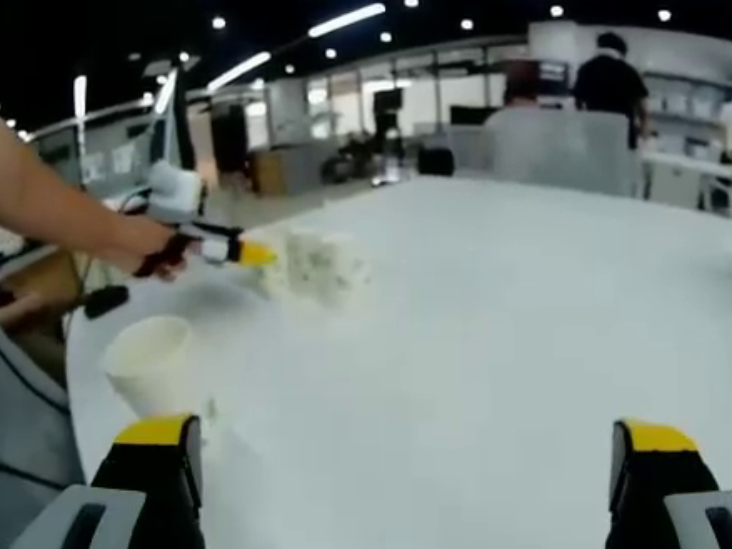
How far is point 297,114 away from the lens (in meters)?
5.436

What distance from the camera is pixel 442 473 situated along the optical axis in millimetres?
201

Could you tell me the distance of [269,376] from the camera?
12.56 inches

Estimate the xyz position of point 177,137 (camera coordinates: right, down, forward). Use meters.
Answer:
(-0.440, -0.307, 0.685)

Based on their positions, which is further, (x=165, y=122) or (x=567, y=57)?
(x=567, y=57)

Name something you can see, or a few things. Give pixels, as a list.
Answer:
- lone cup (149,364)

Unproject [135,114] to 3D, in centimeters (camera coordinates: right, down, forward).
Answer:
(-416.8, -275.9, 481.7)

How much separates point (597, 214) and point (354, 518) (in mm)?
789

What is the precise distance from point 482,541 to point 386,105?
509.7 centimetres

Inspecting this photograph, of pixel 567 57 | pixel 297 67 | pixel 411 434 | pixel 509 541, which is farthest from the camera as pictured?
pixel 297 67

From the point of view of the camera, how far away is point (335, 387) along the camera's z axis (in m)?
0.296

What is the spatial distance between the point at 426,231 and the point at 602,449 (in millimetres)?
532

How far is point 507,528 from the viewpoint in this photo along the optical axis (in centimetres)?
15.4

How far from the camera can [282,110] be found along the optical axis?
5.387 metres

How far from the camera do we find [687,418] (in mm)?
175

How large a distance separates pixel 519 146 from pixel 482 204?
0.398 meters

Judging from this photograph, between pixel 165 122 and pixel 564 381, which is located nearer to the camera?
pixel 564 381

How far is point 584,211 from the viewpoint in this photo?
0.711 metres
